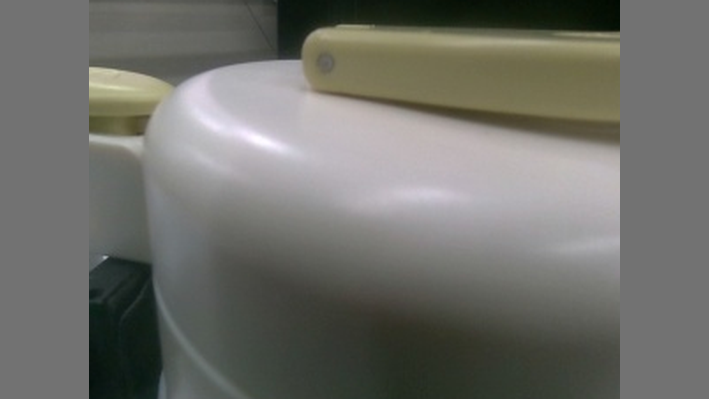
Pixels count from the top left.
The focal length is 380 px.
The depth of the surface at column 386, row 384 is 2 inches.
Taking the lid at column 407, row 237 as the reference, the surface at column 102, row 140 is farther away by 1 inch.
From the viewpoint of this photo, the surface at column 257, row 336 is 2 inches away.
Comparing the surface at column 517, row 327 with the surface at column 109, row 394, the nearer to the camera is the surface at column 517, row 327.
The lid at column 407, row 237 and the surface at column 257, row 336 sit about 1 inch from each other.
